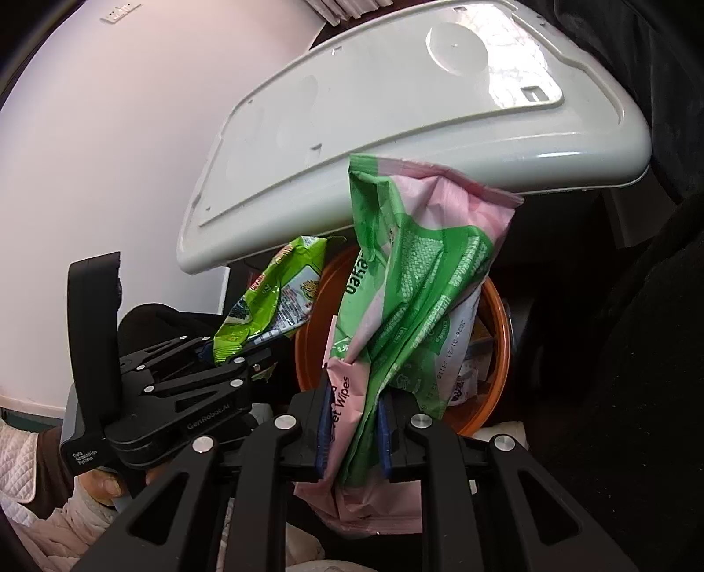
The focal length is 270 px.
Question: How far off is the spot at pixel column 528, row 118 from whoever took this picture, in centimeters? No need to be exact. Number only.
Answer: 14

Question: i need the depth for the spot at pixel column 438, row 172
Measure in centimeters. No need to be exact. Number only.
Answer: 9

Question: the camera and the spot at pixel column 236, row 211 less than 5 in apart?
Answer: no

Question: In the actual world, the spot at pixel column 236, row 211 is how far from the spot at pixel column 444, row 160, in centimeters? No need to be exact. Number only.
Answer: 27

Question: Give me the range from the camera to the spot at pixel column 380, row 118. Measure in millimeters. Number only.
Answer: 224

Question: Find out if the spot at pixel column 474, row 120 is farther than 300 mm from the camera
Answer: no

